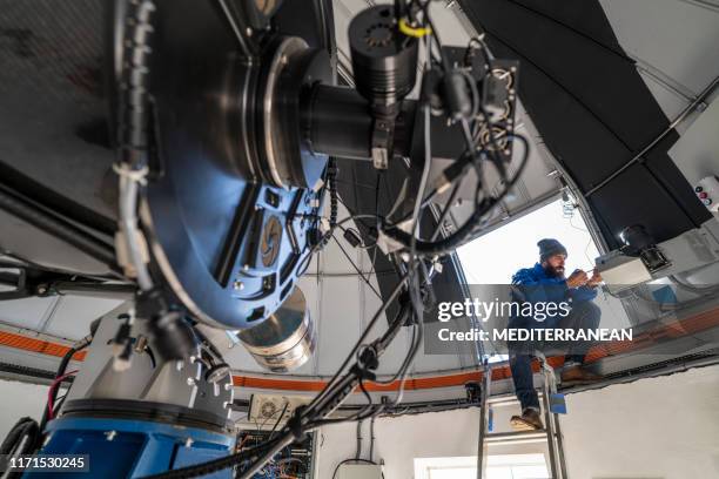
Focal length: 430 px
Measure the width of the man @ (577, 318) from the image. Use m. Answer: 0.57 m.
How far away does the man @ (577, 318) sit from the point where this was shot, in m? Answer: 2.95 m.
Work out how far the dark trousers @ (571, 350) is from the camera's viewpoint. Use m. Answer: 2.99 m.
